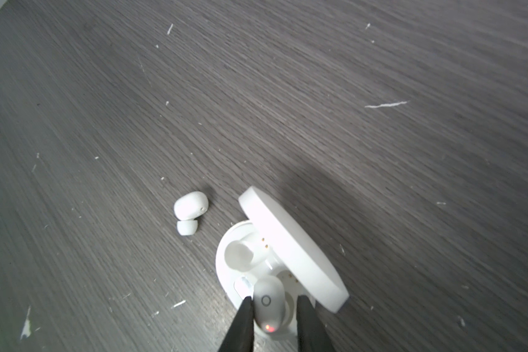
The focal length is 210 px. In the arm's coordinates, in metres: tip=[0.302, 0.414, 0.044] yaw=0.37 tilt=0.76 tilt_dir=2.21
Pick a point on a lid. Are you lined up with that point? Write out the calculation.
Lid: pixel (299, 251)
Spot straight below the gripper: (273, 306)
Error right in the picture ≈ 0.015 m
Error up in the picture ≈ 0.023 m
Picture right, in the arm's axes = (cos(yaw), sin(yaw)) = (cos(0.37), sin(0.37)) = (0.932, 0.362)
Picture up, in the arm's axes = (-sin(yaw), cos(yaw)) = (-0.362, 0.932)
Move = error right × picture right + error up × picture up = 0.015 × (0.932, 0.362) + 0.023 × (-0.362, 0.932) = (0.006, 0.027) m
Target = tip + move = (0.302, 0.414) + (0.006, 0.027) = (0.308, 0.441) m
Length of the move = √(0.006² + 0.027²) = 0.028 m
Lined up (within 0.02 m)? 0.028 ≥ 0.02, so no
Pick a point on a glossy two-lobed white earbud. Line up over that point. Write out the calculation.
Glossy two-lobed white earbud: pixel (191, 205)
Spot straight below the gripper: (273, 306)
Error right in the picture ≈ -0.056 m
Error up in the picture ≈ 0.049 m
Picture right, in the arm's axes = (cos(yaw), sin(yaw)) = (cos(0.37), sin(0.37)) = (0.932, 0.362)
Picture up, in the arm's axes = (-sin(yaw), cos(yaw)) = (-0.362, 0.932)
Move = error right × picture right + error up × picture up = -0.056 × (0.932, 0.362) + 0.049 × (-0.362, 0.932) = (-0.070, 0.025) m
Target = tip + move = (0.302, 0.414) + (-0.070, 0.025) = (0.232, 0.439) m
Length of the move = √((-0.070)² + 0.025²) = 0.074 m
Lined up already (within 0.02 m)? 0.074 ≥ 0.02, so no
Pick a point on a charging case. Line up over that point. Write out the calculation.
Charging case: pixel (274, 242)
Spot straight below the gripper: (273, 306)
Error right in the picture ≈ 0.007 m
Error up in the picture ≈ 0.026 m
Picture right, in the arm's axes = (cos(yaw), sin(yaw)) = (cos(0.37), sin(0.37)) = (0.932, 0.362)
Picture up, in the arm's axes = (-sin(yaw), cos(yaw)) = (-0.362, 0.932)
Move = error right × picture right + error up × picture up = 0.007 × (0.932, 0.362) + 0.026 × (-0.362, 0.932) = (-0.003, 0.027) m
Target = tip + move = (0.302, 0.414) + (-0.003, 0.027) = (0.299, 0.441) m
Length of the move = √((-0.003)² + 0.027²) = 0.027 m
Lined up already (within 0.02 m)? 0.027 ≥ 0.02, so no
